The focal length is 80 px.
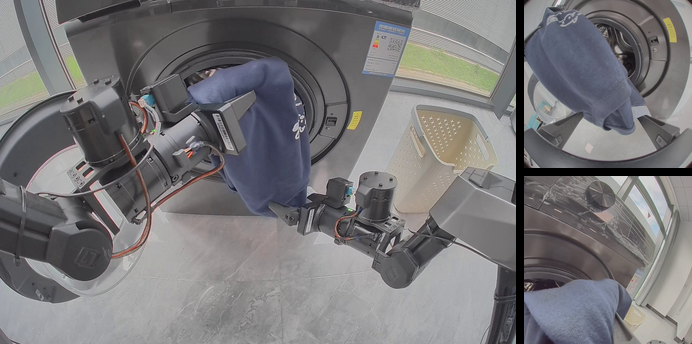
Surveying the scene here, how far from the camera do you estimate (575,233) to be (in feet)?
0.468

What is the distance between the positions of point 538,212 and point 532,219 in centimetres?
1.4

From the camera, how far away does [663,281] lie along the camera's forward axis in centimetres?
193.6

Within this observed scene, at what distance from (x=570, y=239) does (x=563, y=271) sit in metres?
0.068

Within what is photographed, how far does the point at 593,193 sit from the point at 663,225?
2302mm

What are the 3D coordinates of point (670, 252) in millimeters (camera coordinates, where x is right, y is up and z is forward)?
(1692, 235, 1945)

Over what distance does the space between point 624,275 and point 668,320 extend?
104.68 inches

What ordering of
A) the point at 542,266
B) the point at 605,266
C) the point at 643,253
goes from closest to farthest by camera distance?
the point at 542,266
the point at 605,266
the point at 643,253

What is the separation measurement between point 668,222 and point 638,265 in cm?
250.0

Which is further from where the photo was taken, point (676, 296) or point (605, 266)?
point (676, 296)

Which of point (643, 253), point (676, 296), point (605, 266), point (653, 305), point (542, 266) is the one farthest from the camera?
point (653, 305)

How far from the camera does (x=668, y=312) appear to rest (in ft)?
5.828

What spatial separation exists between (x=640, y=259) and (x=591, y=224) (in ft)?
0.649

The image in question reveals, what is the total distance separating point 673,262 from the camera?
6.023ft

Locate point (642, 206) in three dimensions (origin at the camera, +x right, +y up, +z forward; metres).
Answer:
(0.597, 0.932, 1.259)

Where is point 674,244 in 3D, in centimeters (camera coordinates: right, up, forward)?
(180.1, 43.4, 191.9)

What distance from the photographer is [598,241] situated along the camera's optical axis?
172 millimetres

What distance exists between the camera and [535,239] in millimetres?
110

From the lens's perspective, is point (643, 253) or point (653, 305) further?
point (653, 305)

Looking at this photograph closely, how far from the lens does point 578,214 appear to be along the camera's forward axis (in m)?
0.130

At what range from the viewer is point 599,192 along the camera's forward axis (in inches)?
5.08

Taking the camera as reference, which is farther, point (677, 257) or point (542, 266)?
point (677, 257)

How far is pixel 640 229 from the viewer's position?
9.40 inches
